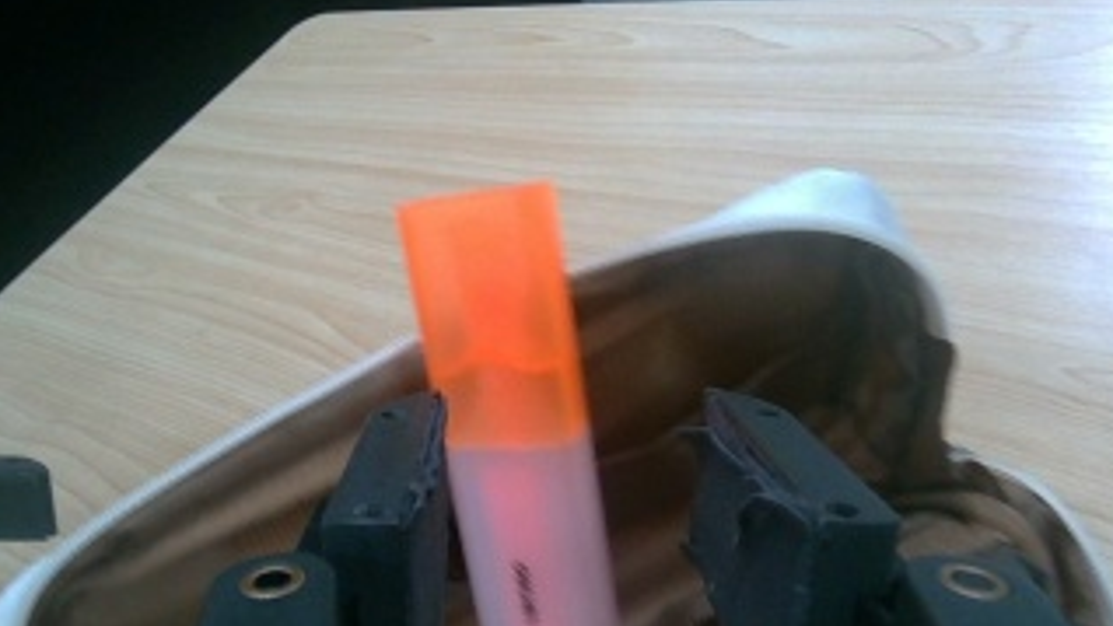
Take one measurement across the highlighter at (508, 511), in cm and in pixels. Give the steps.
Physical size: about 2.1 cm
Endpoints: (460, 519), (598, 498)
Size in pixels = sqrt((598 - 460)^2 + (519 - 498)^2) = 140 px
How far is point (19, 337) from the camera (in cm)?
41.4
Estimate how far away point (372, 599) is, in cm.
7.4
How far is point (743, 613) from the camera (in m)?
0.086
